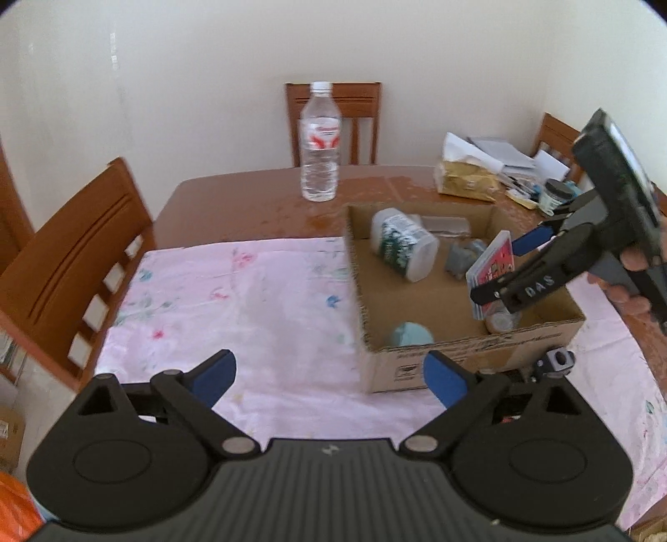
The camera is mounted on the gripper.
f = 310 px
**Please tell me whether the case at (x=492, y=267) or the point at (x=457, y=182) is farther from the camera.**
the point at (x=457, y=182)

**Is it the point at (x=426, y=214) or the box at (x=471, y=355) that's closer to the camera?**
the box at (x=471, y=355)

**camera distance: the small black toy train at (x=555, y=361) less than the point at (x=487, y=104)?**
yes

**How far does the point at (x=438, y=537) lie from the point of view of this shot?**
~3.4 cm

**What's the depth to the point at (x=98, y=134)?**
~101.3 cm

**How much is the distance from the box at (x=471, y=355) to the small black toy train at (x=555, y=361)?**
~10.3 cm

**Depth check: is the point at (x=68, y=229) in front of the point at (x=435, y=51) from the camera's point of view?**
yes

